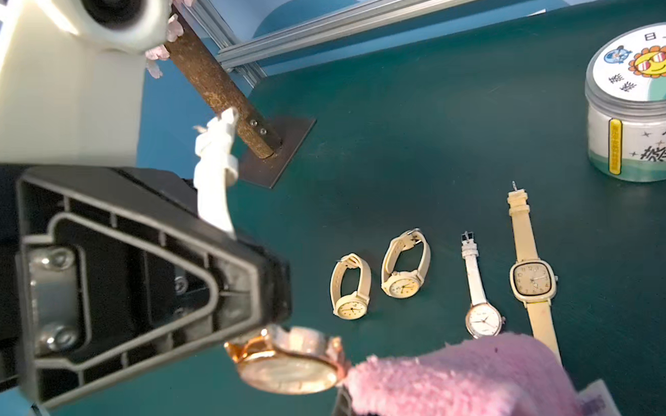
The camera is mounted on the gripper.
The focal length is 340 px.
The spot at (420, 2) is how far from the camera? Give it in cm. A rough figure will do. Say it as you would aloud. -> fifty-three centimetres
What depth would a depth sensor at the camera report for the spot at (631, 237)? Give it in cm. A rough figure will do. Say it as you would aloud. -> twenty-seven centimetres
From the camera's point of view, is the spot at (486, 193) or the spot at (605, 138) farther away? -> the spot at (486, 193)
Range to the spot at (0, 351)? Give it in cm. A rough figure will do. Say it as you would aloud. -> eleven centimetres
